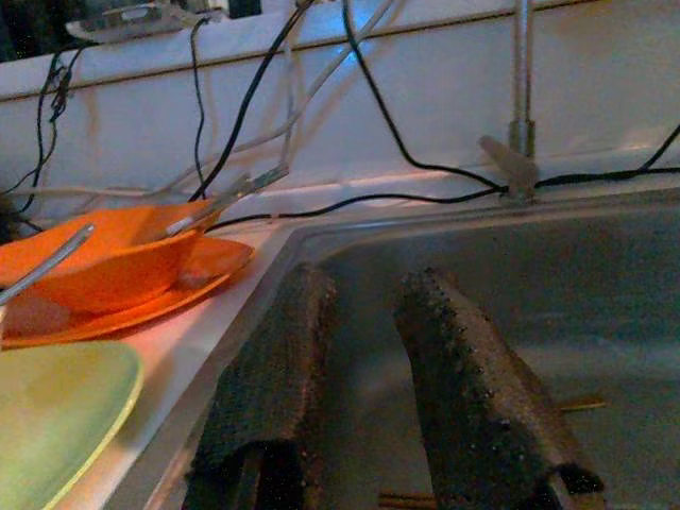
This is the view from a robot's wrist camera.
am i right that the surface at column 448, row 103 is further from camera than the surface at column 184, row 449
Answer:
yes
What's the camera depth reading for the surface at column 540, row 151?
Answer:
522 mm
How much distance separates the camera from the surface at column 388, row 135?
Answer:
515 mm
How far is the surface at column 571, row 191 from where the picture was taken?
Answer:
493 mm
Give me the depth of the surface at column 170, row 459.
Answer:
189 mm
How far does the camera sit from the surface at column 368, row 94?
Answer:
494 mm
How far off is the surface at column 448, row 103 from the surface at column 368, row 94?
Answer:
95 mm
